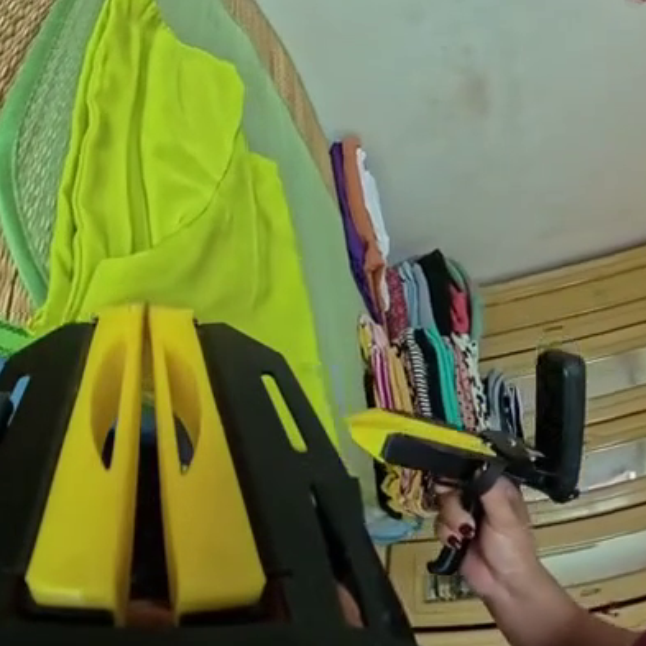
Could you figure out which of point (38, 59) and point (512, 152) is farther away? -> Point (512, 152)
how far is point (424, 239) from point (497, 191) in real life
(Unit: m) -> Approximately 0.49 m
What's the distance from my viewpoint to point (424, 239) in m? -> Approximately 2.59 m
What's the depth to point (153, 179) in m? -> Approximately 0.38 m
